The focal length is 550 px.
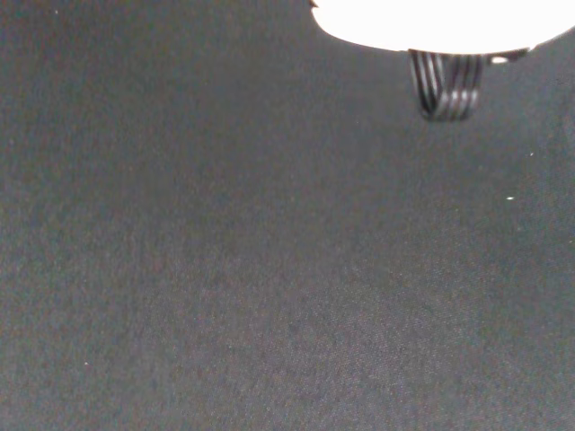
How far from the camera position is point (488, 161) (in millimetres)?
211

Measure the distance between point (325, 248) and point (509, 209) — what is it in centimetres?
7.2

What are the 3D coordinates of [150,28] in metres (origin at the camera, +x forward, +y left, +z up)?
(0.211, 0.053, 0.072)

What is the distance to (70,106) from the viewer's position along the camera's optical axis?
0.699 ft

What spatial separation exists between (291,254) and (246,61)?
3.01 inches

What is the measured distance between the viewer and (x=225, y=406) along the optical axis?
218mm

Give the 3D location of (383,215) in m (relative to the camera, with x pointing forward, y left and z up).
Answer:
(0.213, -0.036, 0.000)

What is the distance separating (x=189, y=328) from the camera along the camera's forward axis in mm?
217

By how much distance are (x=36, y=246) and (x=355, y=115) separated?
134mm

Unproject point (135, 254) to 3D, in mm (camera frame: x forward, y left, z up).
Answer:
(216, 61, -15)

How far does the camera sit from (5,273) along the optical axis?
217mm

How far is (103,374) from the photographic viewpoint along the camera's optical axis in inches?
8.59

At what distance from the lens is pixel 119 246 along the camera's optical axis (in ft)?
0.707

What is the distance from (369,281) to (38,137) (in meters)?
0.140

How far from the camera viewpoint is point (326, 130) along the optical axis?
8.33 inches

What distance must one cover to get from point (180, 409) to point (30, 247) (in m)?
0.087

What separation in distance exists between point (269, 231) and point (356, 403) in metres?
0.076

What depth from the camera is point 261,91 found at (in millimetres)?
211
